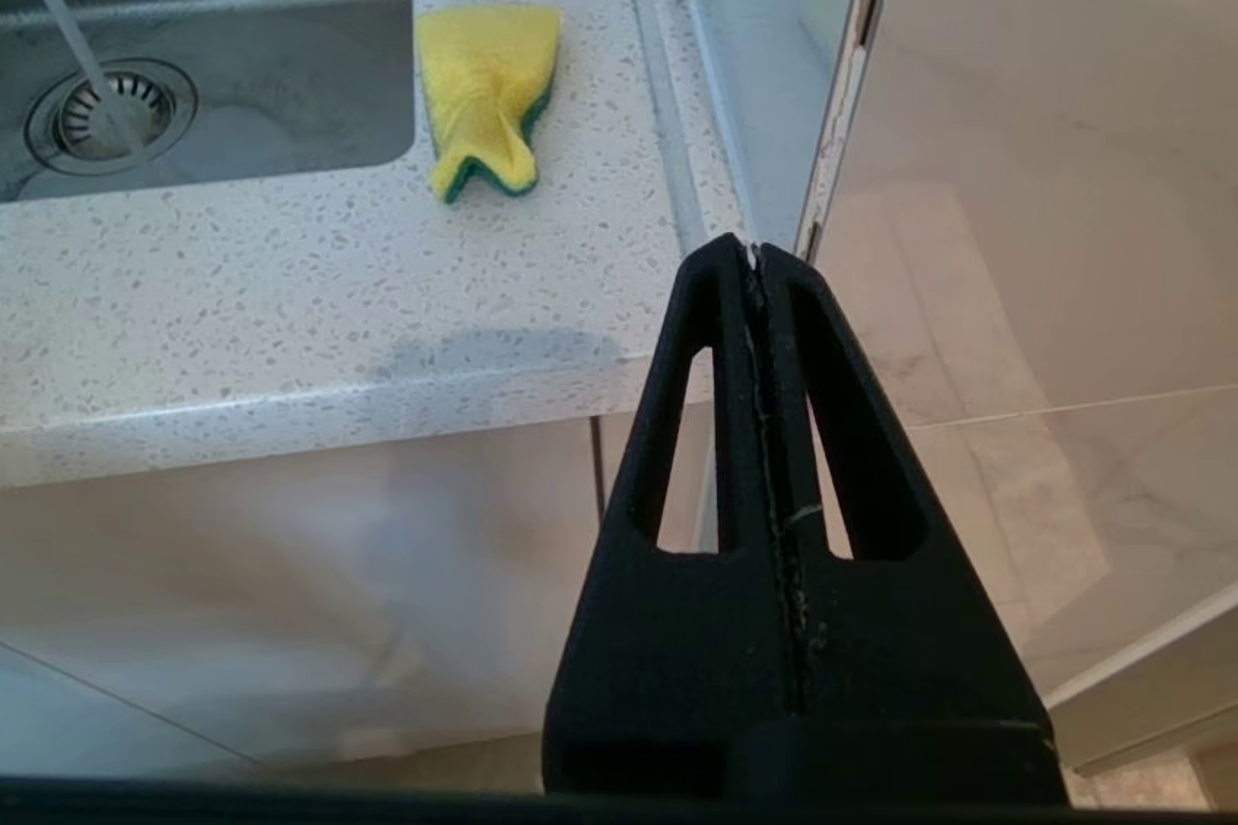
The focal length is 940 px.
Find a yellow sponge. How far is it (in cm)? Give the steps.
Pixel: (485, 43)
Edges: (426, 107), (547, 95)
Span in pixels = sqrt((547 - 426)^2 + (107 - 95)^2) = 122 px
True span ≈ 4.8 cm
Distance from the camera = focal length * true span / span in pixels = 940 * 4.8 / 122 = 37.0 cm
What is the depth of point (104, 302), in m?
0.334
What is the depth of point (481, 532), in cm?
43.9
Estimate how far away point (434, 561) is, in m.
0.462
